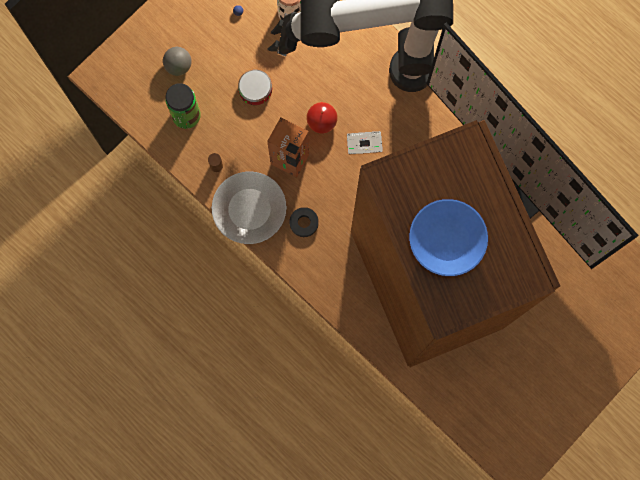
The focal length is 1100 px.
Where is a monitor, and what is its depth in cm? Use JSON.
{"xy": [528, 153], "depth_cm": 241.4}
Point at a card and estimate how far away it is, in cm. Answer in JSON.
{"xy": [364, 142], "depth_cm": 275.3}
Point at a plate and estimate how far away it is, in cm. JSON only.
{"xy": [249, 207], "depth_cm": 271.5}
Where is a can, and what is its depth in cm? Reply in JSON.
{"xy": [255, 87], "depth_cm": 274.5}
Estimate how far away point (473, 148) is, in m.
2.138
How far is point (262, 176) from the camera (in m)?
2.713
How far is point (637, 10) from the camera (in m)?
3.777
